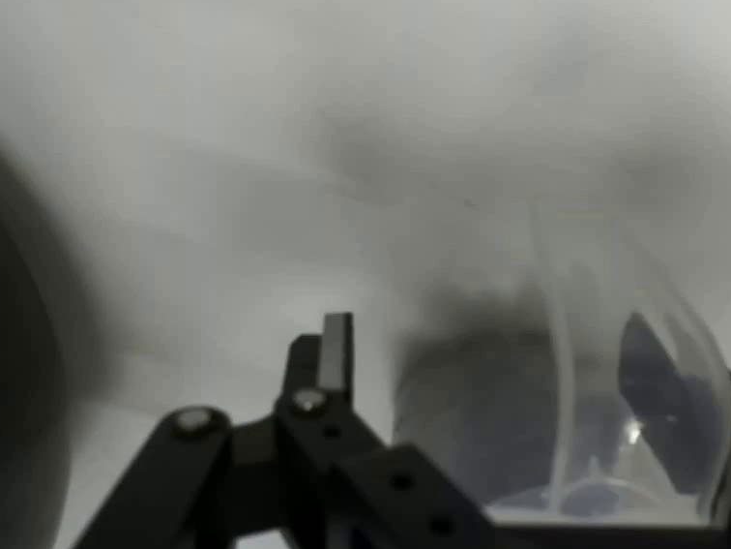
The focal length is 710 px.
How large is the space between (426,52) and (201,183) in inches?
2.64

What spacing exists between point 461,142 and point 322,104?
3.6 centimetres

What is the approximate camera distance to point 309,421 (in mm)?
116

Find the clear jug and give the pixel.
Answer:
[636, 360]

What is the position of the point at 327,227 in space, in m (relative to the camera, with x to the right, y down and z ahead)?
(-0.010, -0.013, 0.192)

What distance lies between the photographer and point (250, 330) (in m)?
0.208

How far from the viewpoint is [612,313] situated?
196mm

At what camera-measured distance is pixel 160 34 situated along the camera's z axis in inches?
6.64

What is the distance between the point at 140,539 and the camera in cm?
8.8

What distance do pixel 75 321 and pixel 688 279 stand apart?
0.176 m

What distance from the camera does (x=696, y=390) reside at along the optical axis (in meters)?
0.136

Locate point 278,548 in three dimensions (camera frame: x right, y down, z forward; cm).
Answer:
(-3.0, 9.5, 24.6)

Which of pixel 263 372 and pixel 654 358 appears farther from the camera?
pixel 263 372

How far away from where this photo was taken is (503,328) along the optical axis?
0.207 m

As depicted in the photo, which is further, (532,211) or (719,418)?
(532,211)

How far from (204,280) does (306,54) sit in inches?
2.75

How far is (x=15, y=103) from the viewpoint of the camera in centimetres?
17.8

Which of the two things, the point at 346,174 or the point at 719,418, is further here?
the point at 346,174
